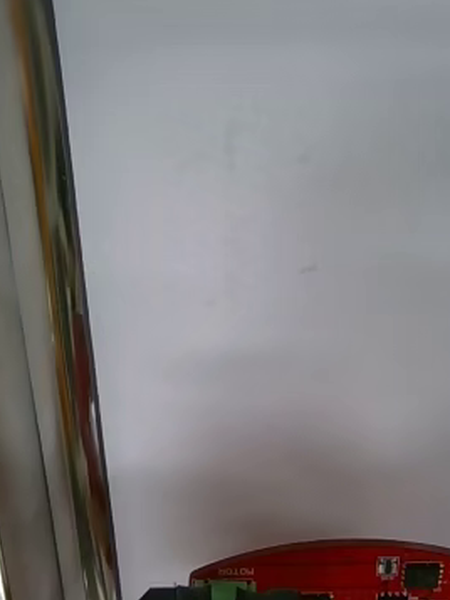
Query: Compute the depth of the point at <234, 431> in camera coordinates.
A: 146 mm
B: 67 mm
C: 14 mm
D: 31 mm
Result: A
Query: The point at <106, 543> is how far from the camera?
A: 91 mm
B: 154 mm
Result: B
Query: Depth of the point at <366, 488> from the viewer?
A: 152 mm
B: 330 mm
C: 70 mm
D: 718 mm
Result: A
Query: How far does the point at <172, 427> lie from the point of view of this shot?
A: 146 mm
B: 303 mm
Result: A
Query: Which object has the greater depth, the point at <298, 533> or the point at <32, 352>?
A: the point at <32, 352>
B: the point at <298, 533>
Result: B
Query: For this image, determine the depth of the point at <49, 187>.
A: 125 mm
B: 261 mm
C: 544 mm
Result: A
Query: I'd like to know the distance between the point at <49, 187> and the point at <366, 488>.
A: 96 mm
B: 193 mm
C: 136 mm
D: 273 mm
Result: A
